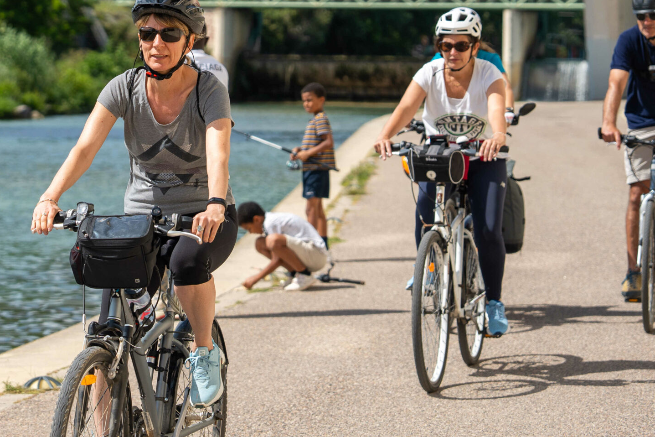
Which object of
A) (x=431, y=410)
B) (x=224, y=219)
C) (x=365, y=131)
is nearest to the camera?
(x=224, y=219)

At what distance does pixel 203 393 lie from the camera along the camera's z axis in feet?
14.6

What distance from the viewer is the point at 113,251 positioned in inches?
154

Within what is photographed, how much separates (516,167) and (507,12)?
183 ft

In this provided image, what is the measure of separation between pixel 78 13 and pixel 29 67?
17.4 metres

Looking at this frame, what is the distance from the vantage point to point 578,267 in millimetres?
10606

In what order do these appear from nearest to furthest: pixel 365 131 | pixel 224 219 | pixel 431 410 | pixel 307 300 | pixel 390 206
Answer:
1. pixel 224 219
2. pixel 431 410
3. pixel 307 300
4. pixel 390 206
5. pixel 365 131

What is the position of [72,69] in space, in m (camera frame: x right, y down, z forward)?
(-11.27, -6.58, 59.02)

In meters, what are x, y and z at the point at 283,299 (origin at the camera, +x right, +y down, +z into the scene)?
(-0.31, 0.57, 9.46)

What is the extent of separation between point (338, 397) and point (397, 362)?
0.87 meters

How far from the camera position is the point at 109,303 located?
163 inches

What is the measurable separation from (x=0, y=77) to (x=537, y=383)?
4856cm

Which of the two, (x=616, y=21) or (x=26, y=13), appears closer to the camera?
(x=616, y=21)

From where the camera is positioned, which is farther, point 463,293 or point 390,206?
point 390,206

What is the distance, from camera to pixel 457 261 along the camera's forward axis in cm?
660

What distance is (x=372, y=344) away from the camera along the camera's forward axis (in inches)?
301

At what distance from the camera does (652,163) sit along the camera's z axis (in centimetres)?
796

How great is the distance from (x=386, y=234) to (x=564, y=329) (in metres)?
5.07

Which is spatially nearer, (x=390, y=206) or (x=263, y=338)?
(x=263, y=338)

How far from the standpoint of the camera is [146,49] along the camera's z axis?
14.0 feet

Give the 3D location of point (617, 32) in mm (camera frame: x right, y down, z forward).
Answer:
(9702, -6214, 44504)

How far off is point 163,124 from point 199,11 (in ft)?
1.30

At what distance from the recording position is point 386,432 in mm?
5644
